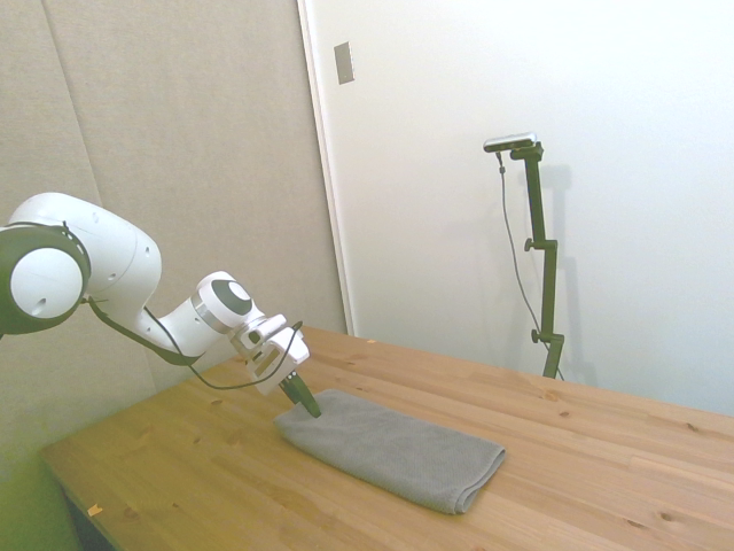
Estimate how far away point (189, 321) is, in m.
0.801
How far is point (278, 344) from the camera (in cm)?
84.2
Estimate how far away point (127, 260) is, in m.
0.601
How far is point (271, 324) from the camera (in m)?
0.859
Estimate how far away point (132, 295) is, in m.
0.633
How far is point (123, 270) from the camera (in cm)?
59.7
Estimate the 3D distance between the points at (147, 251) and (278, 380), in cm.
39.1
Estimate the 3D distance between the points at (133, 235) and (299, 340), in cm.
35.4
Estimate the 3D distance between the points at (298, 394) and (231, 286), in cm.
24.9
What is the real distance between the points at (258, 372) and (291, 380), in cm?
9.7
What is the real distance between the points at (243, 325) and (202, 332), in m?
0.096
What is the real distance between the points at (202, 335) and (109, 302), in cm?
20.1
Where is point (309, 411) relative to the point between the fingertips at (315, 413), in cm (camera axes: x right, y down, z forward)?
-1.2, -0.7, -0.9
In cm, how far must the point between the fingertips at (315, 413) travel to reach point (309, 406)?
2.4
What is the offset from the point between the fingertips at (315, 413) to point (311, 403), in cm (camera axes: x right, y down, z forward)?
-0.8, -2.2, -0.6
